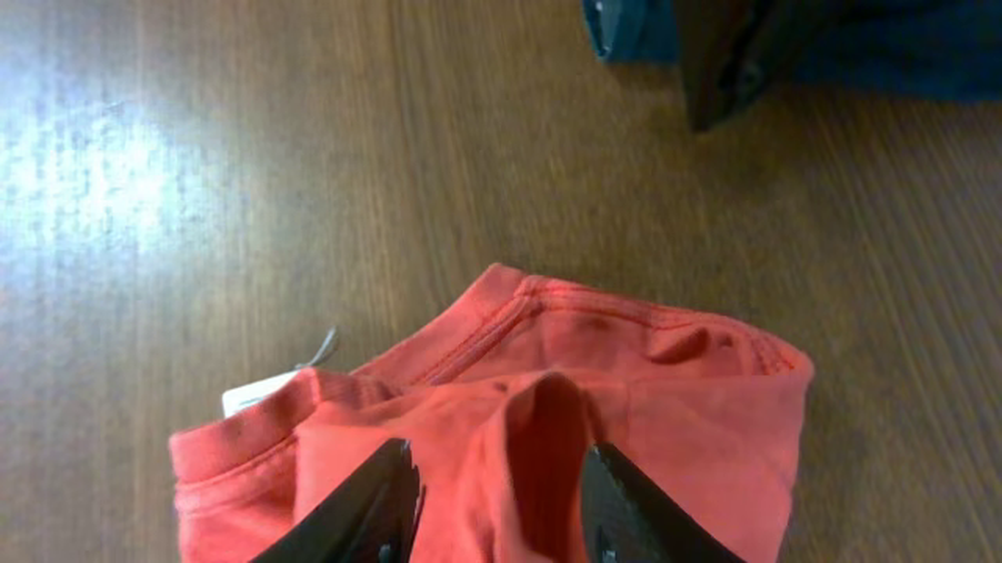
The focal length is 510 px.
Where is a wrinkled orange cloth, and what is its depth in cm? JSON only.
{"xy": [631, 352], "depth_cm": 17.6}
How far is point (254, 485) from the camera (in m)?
0.145
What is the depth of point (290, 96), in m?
0.214
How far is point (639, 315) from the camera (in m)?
0.178
